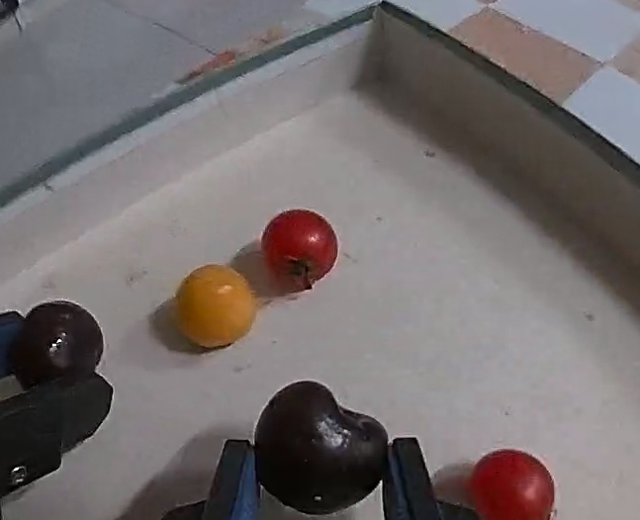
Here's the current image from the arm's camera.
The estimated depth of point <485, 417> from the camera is 15.1 cm.
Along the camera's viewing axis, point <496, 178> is 19.9 cm out.
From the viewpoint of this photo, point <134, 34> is 133.6 cm away.
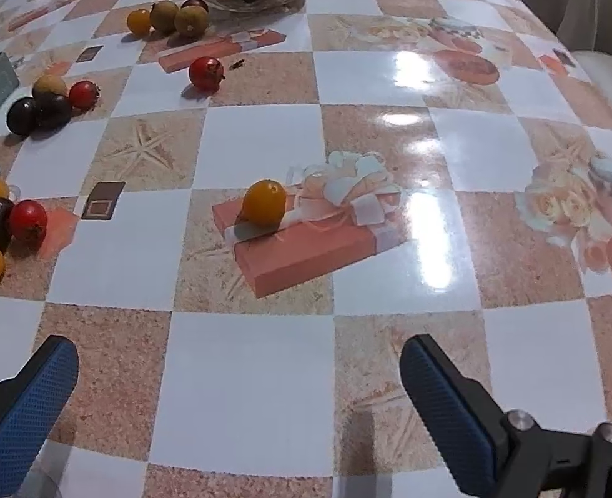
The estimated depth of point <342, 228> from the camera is 17.3 cm.
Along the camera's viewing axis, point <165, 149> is 19.5 cm out.
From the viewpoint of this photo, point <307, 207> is 17.8 cm away.
